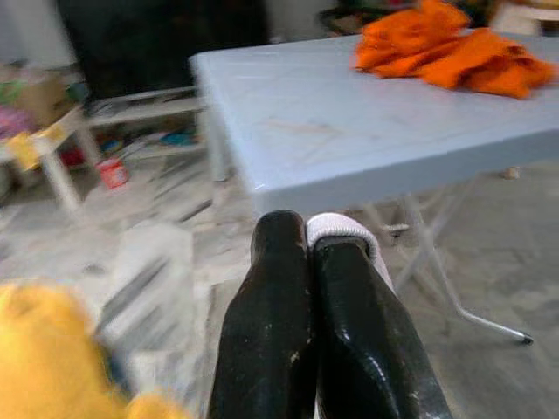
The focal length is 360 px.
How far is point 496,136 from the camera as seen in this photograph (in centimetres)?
40.2

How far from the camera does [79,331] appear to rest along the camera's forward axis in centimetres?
34.5

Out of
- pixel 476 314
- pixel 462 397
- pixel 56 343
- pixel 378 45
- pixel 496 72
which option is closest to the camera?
pixel 56 343

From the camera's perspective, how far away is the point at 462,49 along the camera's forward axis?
1.782 ft

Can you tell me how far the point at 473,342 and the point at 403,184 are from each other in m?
0.838

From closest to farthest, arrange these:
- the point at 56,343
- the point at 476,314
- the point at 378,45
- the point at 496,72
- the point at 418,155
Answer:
the point at 56,343
the point at 418,155
the point at 496,72
the point at 378,45
the point at 476,314

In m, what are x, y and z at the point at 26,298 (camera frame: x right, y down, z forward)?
(-0.248, 0.088, 0.342)

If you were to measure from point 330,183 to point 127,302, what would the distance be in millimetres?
1128

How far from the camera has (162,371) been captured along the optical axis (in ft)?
3.313

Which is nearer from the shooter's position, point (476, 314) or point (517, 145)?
point (517, 145)

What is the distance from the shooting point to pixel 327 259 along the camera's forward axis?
73mm

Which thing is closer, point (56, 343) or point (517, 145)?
point (56, 343)

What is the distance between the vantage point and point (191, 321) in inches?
45.33

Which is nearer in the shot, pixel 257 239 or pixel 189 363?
pixel 257 239

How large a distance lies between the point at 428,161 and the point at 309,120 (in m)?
0.164

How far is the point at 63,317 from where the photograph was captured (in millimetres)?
346

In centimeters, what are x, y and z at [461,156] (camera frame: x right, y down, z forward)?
(19.7, -5.7, 39.4)

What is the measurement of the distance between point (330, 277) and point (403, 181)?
343mm

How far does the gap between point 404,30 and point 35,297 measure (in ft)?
2.082

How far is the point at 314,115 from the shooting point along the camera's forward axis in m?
0.488

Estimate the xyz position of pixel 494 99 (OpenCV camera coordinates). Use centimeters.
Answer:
(29.1, -15.1, 49.1)

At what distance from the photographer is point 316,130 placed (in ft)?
1.455

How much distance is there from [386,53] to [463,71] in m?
0.152
